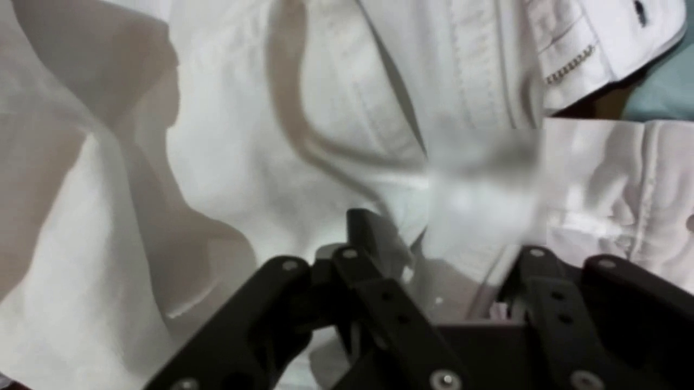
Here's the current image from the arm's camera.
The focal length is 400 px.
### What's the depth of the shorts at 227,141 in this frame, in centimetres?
17.5

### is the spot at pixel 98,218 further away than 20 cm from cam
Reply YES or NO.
NO.

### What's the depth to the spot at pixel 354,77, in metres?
0.156

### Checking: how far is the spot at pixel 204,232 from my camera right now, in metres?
0.196

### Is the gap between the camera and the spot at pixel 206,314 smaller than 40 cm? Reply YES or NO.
YES.

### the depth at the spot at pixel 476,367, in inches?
3.2

